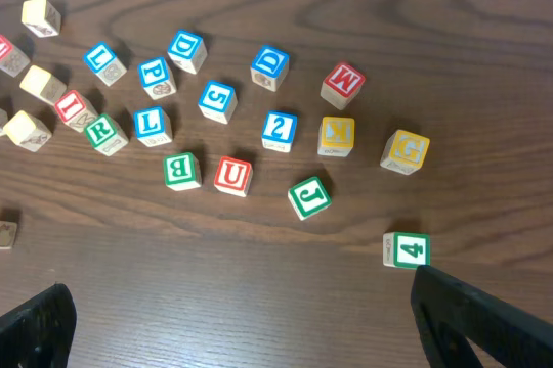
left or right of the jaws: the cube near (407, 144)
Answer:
I'm going with right.
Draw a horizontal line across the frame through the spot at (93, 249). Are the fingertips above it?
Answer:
No.
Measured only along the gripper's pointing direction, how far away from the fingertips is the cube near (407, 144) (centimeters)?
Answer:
22.3 cm ahead.
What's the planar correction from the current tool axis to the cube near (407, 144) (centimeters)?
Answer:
Go 16.0 cm to the right and 2.4 cm down.
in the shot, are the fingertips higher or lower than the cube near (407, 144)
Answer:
In the shot, the fingertips appear lower than the cube near (407, 144).
